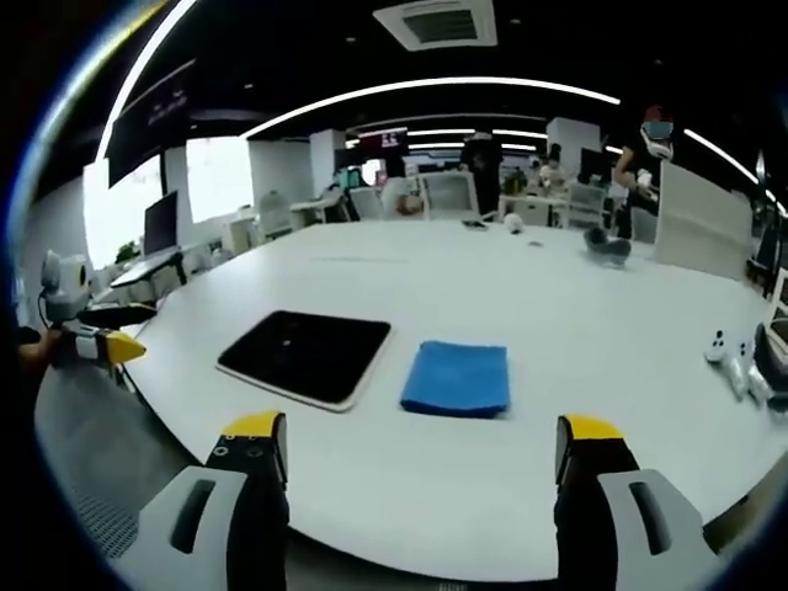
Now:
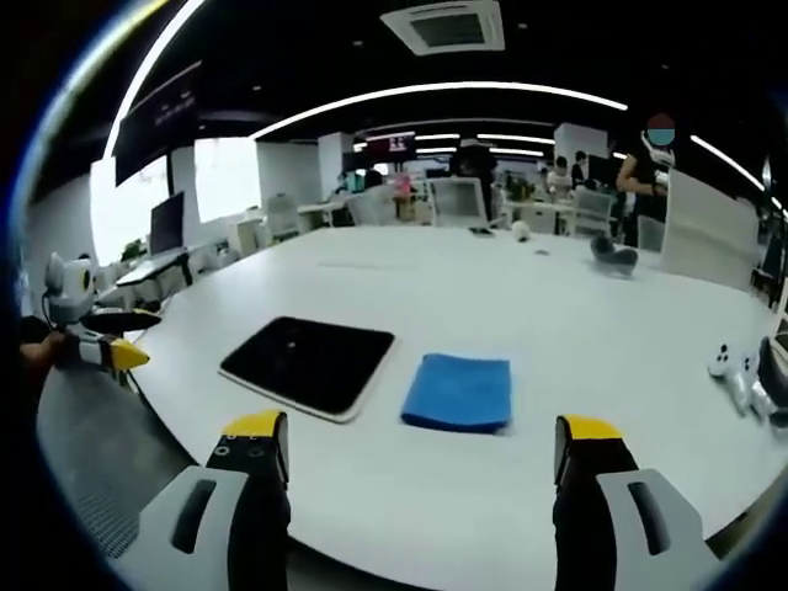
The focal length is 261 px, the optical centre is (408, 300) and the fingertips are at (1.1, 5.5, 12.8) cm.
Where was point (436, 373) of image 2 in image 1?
[434, 360]
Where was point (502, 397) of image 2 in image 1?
[500, 382]
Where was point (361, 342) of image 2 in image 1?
[358, 333]
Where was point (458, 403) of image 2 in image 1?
[456, 389]
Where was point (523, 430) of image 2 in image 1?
[522, 414]
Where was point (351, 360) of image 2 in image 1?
[349, 350]
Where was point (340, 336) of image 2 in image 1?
[337, 328]
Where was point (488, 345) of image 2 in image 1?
[484, 332]
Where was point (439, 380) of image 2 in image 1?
[437, 367]
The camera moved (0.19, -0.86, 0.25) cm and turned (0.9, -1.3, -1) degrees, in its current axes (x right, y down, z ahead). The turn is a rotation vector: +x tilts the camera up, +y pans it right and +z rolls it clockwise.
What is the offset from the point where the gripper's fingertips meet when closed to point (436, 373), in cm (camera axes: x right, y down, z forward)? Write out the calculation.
Match in image 1: (434, 360)
Lens distortion: small
With the camera's turn undone = (434, 360) rotated by (-0.9, 1.3, 1) degrees = (439, 365)
Parallax in y = 365 - 373 = -8 px, too small to triangulate
Depth by eye ~ 27.0 cm
Right of the camera ~ 3.0 cm
Down from the camera ~ 7.8 cm
Offset = (right, down, depth) - fingertips = (3.0, 7.8, 27.0) - (1.1, 5.5, 12.8) = (1.9, 2.3, 14.2) cm
Between the fingers? no
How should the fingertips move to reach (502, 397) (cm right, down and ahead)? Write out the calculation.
Match in image 1: (500, 382)
Lens distortion: small
With the camera's turn undone = (500, 382) rotated by (-0.9, 1.3, 1) degrees = (506, 389)
Parallax in y = 389 - 397 = -8 px, too small to triangulate
Depth by eye ~ 23.0 cm
Right of the camera ~ 9.2 cm
Down from the camera ~ 9.4 cm
Offset = (right, down, depth) - fingertips = (9.2, 9.4, 23.0) - (1.1, 5.5, 12.8) = (8.1, 3.9, 10.2) cm
Between the fingers? no
